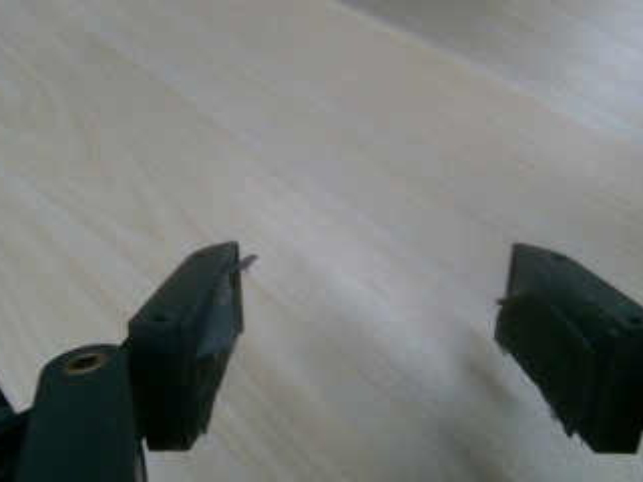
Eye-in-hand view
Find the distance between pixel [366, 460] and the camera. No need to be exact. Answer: Its depth is about 4 inches.
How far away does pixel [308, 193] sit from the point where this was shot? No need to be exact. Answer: 6 inches from the camera.
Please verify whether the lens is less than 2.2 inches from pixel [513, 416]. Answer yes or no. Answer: No
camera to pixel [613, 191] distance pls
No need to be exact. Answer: 5 inches, roughly.
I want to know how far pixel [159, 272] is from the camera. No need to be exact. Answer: Maybe 6 inches.
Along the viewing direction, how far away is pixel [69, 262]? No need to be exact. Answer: Somewhere near 6 inches.
